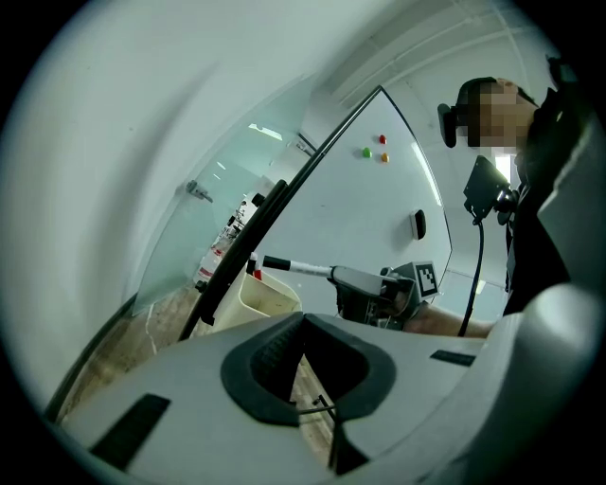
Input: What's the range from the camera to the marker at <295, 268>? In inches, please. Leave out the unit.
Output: 7.9
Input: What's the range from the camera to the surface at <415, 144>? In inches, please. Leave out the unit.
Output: 17.3
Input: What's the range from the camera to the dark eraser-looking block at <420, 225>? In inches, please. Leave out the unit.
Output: 17.5
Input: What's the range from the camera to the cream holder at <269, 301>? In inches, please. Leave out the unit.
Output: 9.3
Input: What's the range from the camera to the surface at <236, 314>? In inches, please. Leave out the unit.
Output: 6.6
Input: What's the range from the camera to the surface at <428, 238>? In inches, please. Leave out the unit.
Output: 22.1
